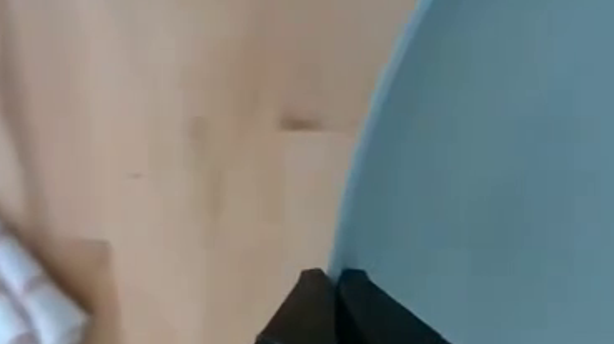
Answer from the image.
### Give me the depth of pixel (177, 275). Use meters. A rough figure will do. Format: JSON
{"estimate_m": 0.24}

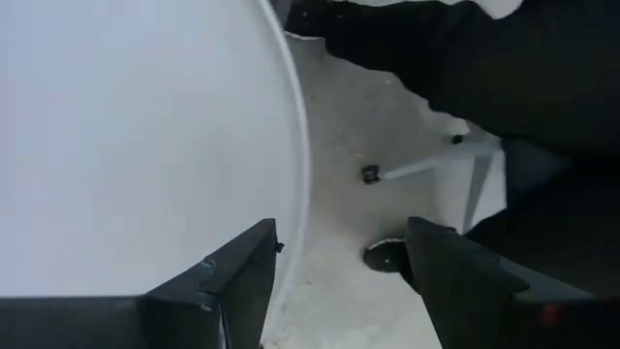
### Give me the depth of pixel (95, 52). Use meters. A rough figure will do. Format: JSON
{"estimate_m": 0.12}

